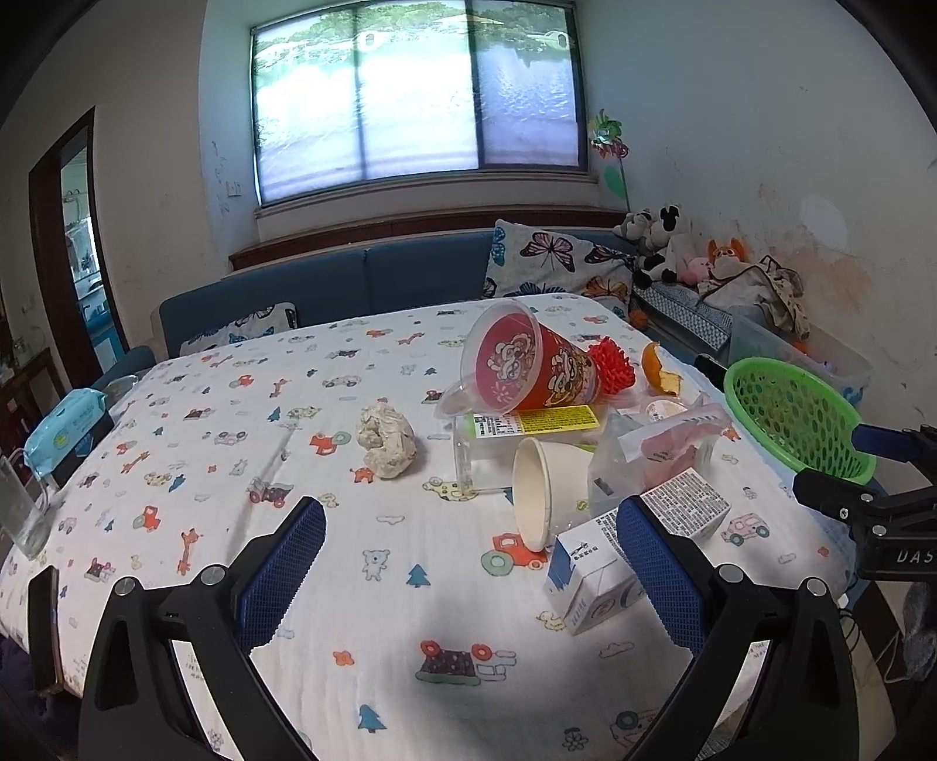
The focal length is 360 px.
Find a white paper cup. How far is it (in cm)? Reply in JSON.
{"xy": [551, 474], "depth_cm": 20.4}
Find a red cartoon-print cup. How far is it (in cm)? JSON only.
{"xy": [515, 363], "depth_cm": 29.7}
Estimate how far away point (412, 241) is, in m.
1.28
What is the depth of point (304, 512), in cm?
9.7
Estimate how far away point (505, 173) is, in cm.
178.4
